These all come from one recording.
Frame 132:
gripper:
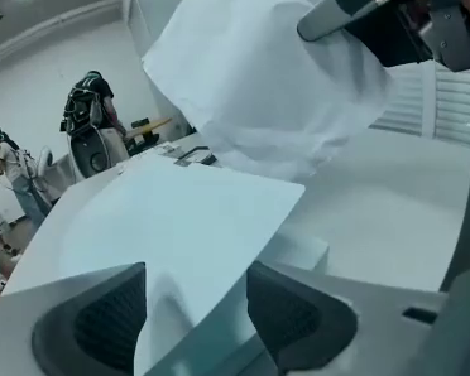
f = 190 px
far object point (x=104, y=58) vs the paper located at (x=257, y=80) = point (x=104, y=58)
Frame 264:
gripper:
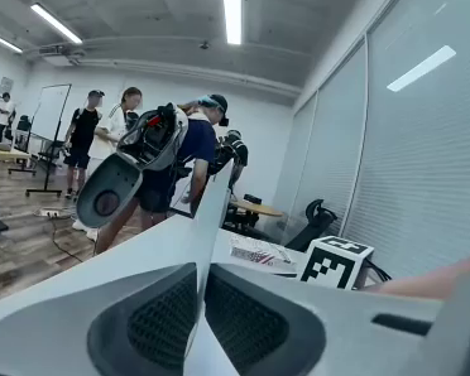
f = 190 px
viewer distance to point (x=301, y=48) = 286 centimeters
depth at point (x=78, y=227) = 161 centimeters
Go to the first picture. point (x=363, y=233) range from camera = 22 centimeters
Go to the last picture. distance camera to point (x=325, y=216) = 120 centimeters
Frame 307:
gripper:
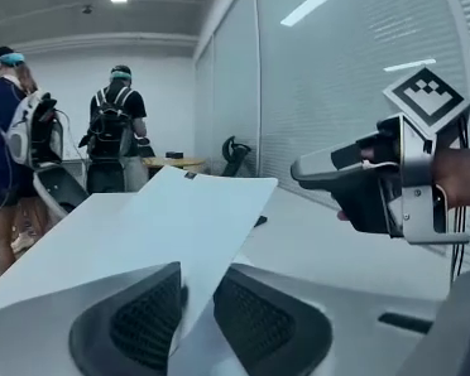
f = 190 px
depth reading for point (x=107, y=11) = 198 centimeters
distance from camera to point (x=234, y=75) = 154 centimeters
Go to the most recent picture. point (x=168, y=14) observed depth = 240 centimeters
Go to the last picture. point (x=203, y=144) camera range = 264 centimeters
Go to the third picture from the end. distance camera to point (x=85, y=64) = 206 centimeters
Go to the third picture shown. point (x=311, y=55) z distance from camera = 77 centimeters
